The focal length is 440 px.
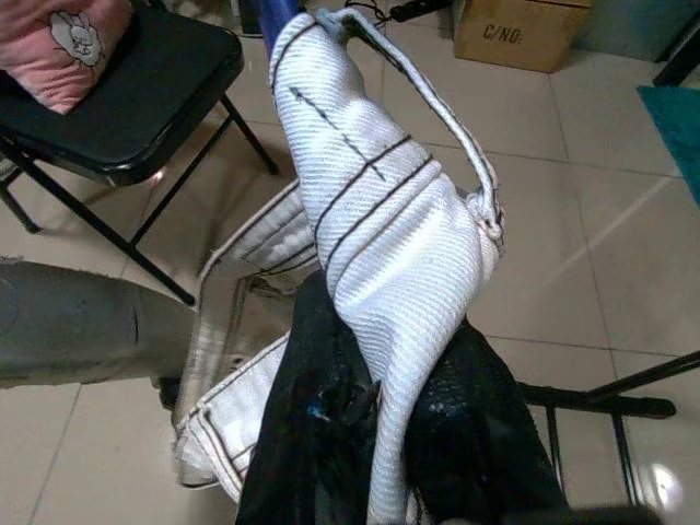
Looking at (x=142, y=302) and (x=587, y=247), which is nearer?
(x=142, y=302)

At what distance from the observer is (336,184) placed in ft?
0.246

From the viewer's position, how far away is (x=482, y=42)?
1165 millimetres

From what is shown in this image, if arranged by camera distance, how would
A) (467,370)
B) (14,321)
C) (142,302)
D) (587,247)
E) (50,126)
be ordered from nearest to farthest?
(467,370) → (14,321) → (142,302) → (50,126) → (587,247)

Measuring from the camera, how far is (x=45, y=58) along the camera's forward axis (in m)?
0.647

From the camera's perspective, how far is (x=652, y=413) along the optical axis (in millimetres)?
832

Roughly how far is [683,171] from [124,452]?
57.24 inches

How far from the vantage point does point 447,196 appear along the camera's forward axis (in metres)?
0.071

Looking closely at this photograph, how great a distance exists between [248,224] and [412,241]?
3.37 inches

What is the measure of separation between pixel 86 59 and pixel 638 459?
1183 millimetres

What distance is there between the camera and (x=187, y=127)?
749 mm

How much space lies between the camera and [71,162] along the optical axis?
668 mm

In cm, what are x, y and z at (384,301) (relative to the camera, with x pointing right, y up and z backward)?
(0.4, -0.6, -6.4)

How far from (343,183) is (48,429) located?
3.198ft

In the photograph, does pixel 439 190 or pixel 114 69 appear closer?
pixel 439 190

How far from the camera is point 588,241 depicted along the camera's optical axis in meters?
1.012

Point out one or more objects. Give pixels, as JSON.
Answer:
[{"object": "black chair", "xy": [121, 98]}]

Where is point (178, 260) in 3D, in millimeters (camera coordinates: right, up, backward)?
(-371, -7, -919)
